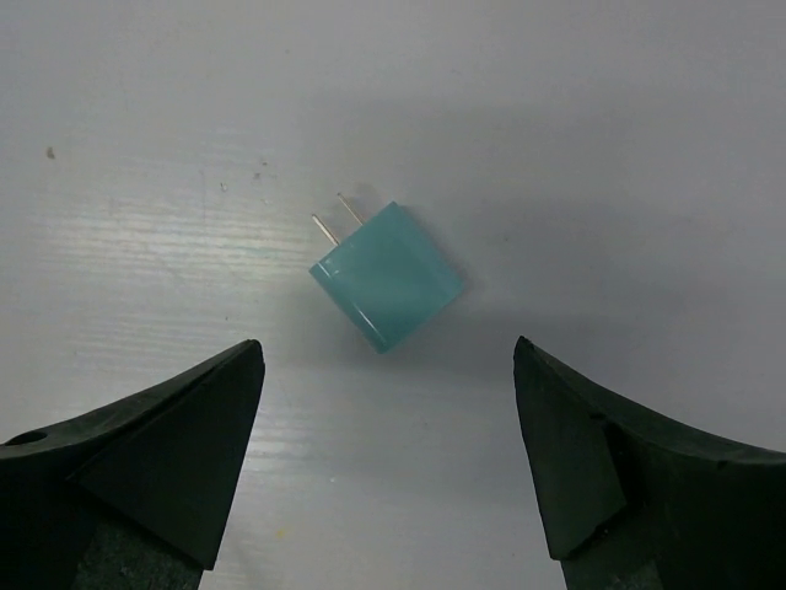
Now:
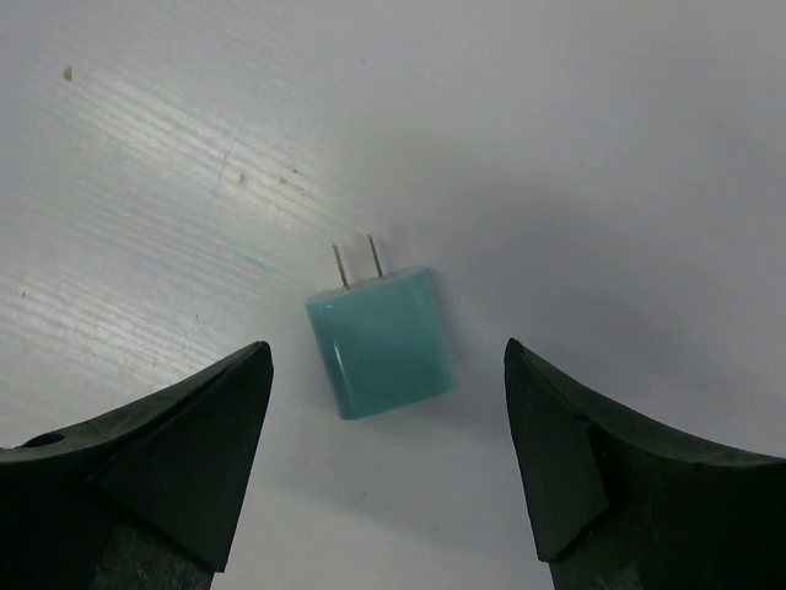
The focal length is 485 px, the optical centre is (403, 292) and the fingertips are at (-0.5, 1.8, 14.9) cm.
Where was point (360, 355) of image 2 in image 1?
[371, 296]
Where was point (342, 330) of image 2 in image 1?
[347, 279]
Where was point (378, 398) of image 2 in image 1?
[400, 325]
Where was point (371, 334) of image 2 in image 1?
[371, 270]
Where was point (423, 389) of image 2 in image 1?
[433, 302]
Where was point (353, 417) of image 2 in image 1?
[385, 349]
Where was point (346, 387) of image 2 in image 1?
[372, 327]
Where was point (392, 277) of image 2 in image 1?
[369, 219]
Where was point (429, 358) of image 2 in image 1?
[428, 275]
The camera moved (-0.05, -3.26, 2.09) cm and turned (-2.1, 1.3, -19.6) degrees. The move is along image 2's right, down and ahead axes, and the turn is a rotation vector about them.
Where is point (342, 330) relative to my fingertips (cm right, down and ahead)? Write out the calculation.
Match in image 1: (347, 279)
Lens distortion: small
Corrected for the turn = (347, 279) rotated by (2.1, -1.3, 19.6) degrees = (347, 241)
Shift in y = 241 - 330 = -89 px
Pixels from centre = 241 - 292 = -51 px
Depth = (focal length * move down - pixels from centre * move ahead) / shift = (485 * (-3.26) - (-51) * 2.09) / (-89) = (-1581.1 - (-106.59)) / (-89) = -1474.51 / (-89) = 16.6 cm
Right of the camera = (x - centre x) * depth / focal length = (342 - 403) * 16.6 / 485 = -2.1 cm
Down from the camera = (y - centre y) * depth / focal length = (330 - 292) * 16.6 / 485 = 1.3 cm
From the fingertips = (right, down, depth) - fingertips = (-2.1, 1.3, 16.6) - (-0.5, 1.8, 14.9) = (-1.6, -0.5, 1.7) cm
Would the fingertips close on that exact spot? maybe
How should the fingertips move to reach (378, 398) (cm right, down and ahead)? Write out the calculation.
Match in image 1: (400, 325)
Lens distortion: small
Corrected for the turn = (400, 325) rotated by (2.1, -1.3, 19.6) degrees = (381, 303)
Shift in y = 303 - 398 = -95 px
Pixels from centre = 303 - 292 = 11 px
Depth = (focal length * move down - pixels from centre * move ahead) / shift = (485 * (-3.26) - 11 * 2.09) / (-95) = (-1581.1 - 22.99) / (-95) = -1604.09 / (-95) = 16.9 cm
Right of the camera = (x - centre x) * depth / focal length = (378 - 403) * 16.9 / 485 = -0.9 cm
Down from the camera = (y - centre y) * depth / focal length = (398 - 292) * 16.9 / 485 = 3.7 cm
From the fingertips = (right, down, depth) - fingertips = (-0.9, 3.7, 16.9) - (-0.5, 1.8, 14.9) = (-0.4, 1.9, 2.0) cm
Would the fingertips close on that exact spot? no
